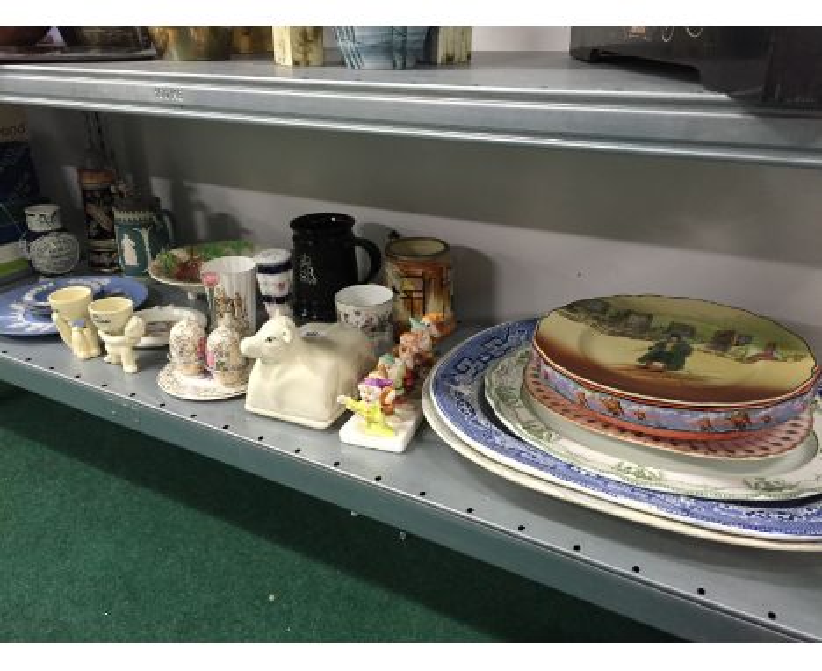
how long is the ceramic jar with lid at <48, 241>
roughly 0.4 feet

Can the hand, opened 0.6 feet, get around the black ceramic jug? Answer yes or no.
yes

Find the true width of the ceramic jar with lid at <48, 241>.
roughly 0.3 feet

Guess how far the ceramic jar with lid at <48, 241> is from the lens.
roughly 5.9 feet

Estimate the true distance between the black ceramic jug at <325, 264> and the ceramic jar with lid at <48, 241>.
roughly 1.8 feet

